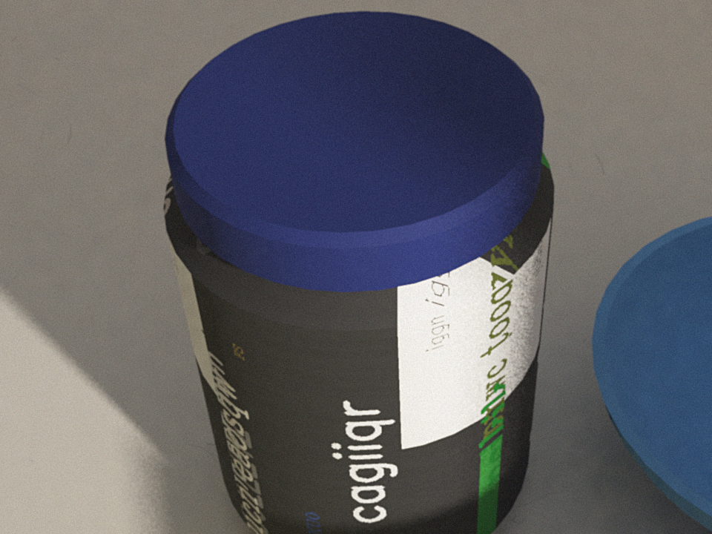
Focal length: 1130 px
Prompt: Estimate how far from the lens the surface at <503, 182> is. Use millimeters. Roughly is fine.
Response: 207 millimetres

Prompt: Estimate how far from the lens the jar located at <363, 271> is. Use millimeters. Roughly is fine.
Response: 203 millimetres

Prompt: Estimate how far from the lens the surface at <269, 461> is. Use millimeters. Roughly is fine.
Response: 249 millimetres

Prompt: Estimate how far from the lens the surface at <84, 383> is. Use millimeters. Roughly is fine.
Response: 328 millimetres

